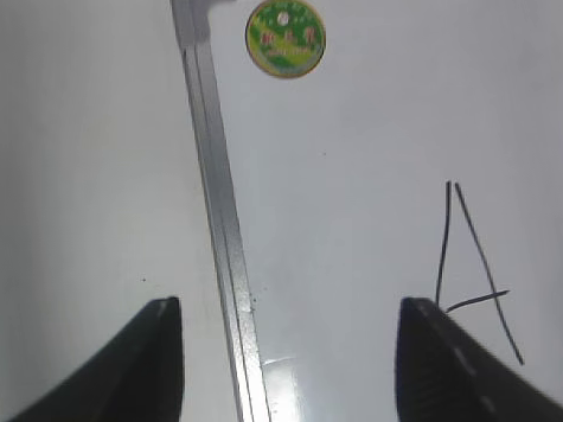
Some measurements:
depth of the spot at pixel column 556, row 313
About 0.438 m
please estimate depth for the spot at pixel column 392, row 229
About 0.423 m
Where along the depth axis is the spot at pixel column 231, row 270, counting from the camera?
About 0.401 m
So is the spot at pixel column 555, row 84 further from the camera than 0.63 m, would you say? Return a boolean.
False
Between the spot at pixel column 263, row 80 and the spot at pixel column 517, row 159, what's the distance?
About 0.200 m
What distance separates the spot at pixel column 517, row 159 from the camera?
About 0.443 m
